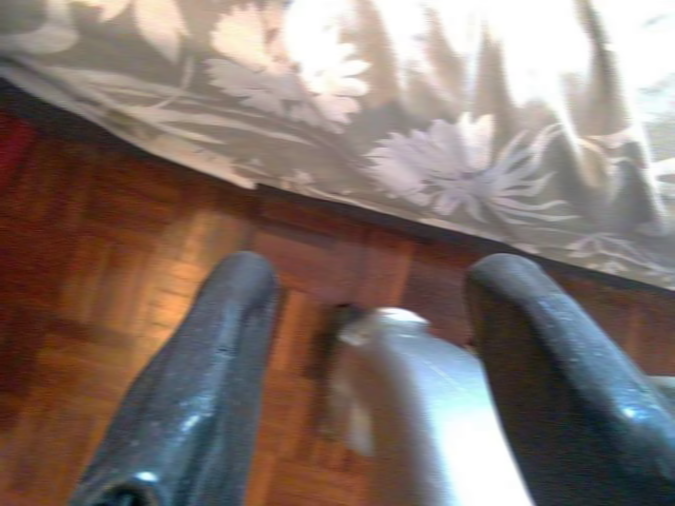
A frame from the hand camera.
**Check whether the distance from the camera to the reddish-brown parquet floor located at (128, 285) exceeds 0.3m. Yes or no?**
Yes

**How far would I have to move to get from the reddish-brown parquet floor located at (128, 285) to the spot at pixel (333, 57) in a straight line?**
Just about 0.543m.

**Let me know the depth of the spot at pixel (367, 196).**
About 0.453m.

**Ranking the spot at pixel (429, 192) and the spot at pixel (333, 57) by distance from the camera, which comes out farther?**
The spot at pixel (429, 192) lies farther out.

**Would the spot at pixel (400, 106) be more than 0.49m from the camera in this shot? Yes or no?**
No

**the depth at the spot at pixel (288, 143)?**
The camera is 0.375m from the spot at pixel (288, 143).

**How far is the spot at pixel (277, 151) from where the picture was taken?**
It's about 0.396m away.

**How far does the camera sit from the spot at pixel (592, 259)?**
Roughly 0.460m.

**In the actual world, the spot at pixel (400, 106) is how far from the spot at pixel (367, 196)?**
About 0.166m, straight-line.

